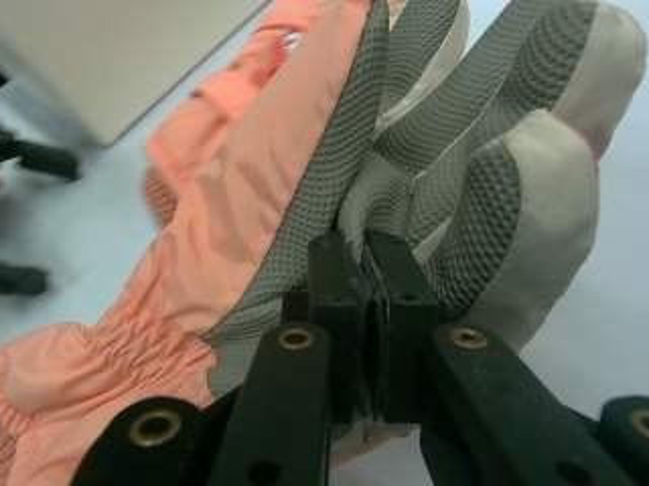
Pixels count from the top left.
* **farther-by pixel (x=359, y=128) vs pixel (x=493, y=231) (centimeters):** 2.4
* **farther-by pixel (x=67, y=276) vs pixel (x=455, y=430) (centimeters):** 20.7
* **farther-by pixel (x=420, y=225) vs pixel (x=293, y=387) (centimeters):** 6.0
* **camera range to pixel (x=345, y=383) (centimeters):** 7.9
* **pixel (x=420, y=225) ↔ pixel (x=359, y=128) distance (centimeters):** 3.4
